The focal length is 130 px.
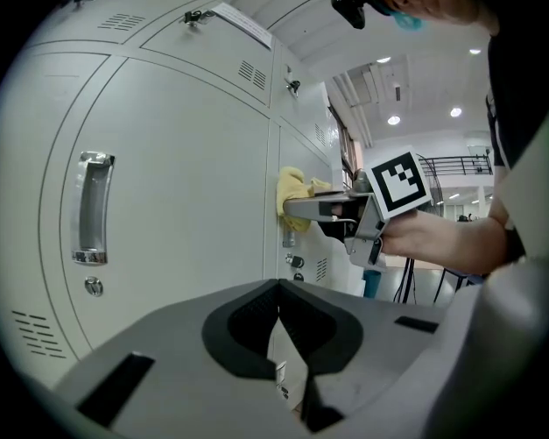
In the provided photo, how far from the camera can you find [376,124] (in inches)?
132.37

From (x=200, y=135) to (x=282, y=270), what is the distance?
0.261 meters

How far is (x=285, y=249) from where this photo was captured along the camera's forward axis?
0.259 meters

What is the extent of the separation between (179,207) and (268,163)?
0.162m

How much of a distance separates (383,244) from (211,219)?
0.234 metres

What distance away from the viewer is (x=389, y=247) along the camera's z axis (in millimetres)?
147

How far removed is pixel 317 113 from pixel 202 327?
0.605 metres

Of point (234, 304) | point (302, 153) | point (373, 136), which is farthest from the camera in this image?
point (373, 136)

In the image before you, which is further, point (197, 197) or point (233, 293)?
point (197, 197)

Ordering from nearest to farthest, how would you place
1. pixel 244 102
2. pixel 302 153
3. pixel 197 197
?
pixel 197 197, pixel 244 102, pixel 302 153

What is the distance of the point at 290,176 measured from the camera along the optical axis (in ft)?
0.694

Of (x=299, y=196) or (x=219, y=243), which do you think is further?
(x=299, y=196)

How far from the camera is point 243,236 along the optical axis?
191mm

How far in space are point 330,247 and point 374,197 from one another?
346 millimetres

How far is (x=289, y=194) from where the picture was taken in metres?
0.209

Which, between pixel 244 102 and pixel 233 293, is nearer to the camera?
pixel 233 293

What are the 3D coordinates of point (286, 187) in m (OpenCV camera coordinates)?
(0.020, -0.052, 0.209)

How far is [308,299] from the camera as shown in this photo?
0.245 ft

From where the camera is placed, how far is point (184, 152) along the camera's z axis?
0.420 ft

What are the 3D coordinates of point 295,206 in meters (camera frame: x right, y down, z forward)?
(0.031, -0.020, 0.194)

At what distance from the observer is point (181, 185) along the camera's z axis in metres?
0.129

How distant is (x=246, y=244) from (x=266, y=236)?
42mm

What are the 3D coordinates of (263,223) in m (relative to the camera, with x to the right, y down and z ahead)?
(-0.018, 0.006, 0.220)
